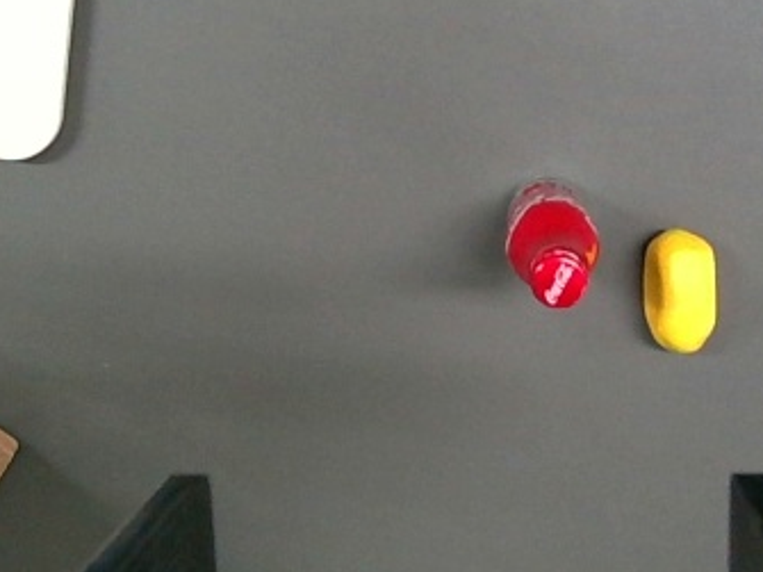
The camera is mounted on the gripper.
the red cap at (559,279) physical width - 3 centimetres
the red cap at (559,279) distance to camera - 42 centimetres
